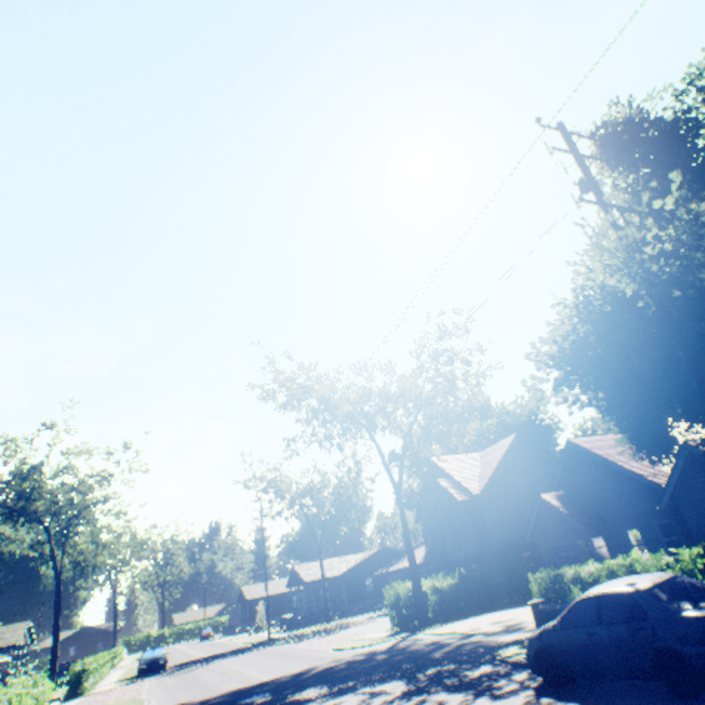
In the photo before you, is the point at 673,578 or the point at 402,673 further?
the point at 402,673

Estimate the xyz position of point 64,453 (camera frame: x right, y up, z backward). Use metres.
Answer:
(-26.41, -9.10, -46.85)

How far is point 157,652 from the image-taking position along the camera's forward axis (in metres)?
38.5

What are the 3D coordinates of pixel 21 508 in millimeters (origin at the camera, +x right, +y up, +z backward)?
(-30110, -14036, -47141)

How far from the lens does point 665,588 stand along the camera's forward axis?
28.6ft

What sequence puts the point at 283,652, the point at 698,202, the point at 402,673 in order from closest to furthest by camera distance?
the point at 698,202 → the point at 402,673 → the point at 283,652

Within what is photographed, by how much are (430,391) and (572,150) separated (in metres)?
22.6

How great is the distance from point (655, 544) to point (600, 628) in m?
17.7

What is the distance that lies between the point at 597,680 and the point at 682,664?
8.43 feet

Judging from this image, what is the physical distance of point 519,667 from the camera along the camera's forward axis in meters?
12.8

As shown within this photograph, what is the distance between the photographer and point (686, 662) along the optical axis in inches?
309

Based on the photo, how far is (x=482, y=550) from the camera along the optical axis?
116ft

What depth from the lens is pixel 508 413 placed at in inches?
3017

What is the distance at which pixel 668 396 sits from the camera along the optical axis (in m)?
11.0

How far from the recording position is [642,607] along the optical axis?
8634mm

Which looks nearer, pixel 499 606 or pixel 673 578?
pixel 673 578

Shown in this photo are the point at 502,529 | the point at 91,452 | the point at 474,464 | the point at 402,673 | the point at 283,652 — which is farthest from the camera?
the point at 91,452

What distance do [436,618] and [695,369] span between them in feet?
80.3

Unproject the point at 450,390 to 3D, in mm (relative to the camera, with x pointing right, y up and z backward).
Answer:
(6467, -2295, -30334)

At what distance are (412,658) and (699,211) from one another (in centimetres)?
1700

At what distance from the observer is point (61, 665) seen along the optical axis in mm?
67574

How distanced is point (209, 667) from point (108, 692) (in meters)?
5.62

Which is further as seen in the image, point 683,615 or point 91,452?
point 91,452
